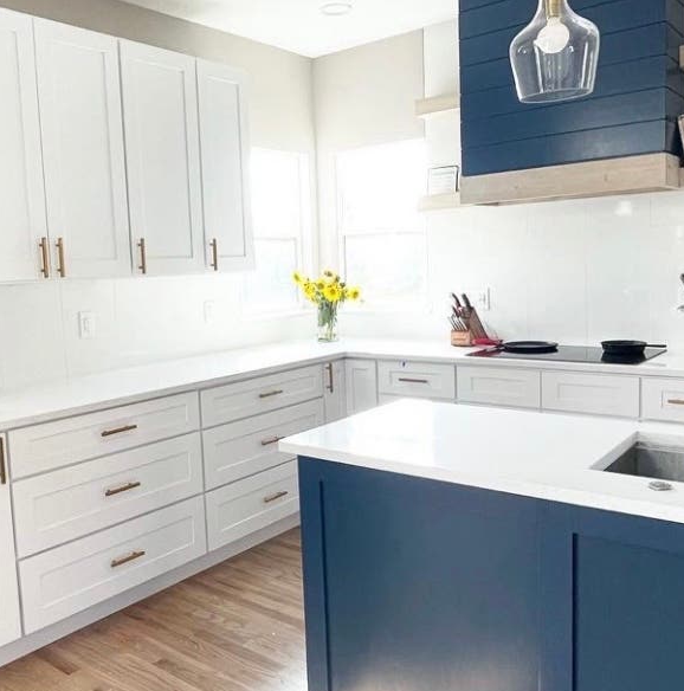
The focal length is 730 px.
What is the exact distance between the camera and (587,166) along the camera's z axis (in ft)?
11.2

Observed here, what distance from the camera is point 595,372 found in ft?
10.9

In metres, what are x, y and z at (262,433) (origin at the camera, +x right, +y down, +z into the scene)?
(-0.39, 0.42, 3.46)

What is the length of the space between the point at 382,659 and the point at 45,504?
1.34 metres

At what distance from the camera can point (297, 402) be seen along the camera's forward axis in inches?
146

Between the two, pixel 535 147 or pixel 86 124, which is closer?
pixel 86 124

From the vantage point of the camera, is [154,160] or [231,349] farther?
[231,349]

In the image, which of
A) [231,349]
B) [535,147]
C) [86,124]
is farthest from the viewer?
[231,349]

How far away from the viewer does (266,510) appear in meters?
3.53

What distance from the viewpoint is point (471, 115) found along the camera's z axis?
3726 millimetres

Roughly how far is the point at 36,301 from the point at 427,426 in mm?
1918

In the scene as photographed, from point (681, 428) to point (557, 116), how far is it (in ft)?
6.47

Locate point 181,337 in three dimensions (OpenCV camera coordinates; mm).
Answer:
(-871, -40, 3860)

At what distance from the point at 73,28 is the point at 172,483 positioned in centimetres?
186

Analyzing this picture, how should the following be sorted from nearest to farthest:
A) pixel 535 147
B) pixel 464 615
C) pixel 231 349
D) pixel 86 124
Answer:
pixel 464 615, pixel 86 124, pixel 535 147, pixel 231 349

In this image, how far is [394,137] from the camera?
445 cm

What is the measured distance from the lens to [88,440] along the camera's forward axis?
265 centimetres

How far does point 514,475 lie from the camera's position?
5.24 feet

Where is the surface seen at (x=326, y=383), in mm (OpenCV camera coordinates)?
(-98, 207, 3916)

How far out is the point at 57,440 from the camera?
2.54 m

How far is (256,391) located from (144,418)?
68cm

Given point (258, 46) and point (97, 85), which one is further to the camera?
point (258, 46)

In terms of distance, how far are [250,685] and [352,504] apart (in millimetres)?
942
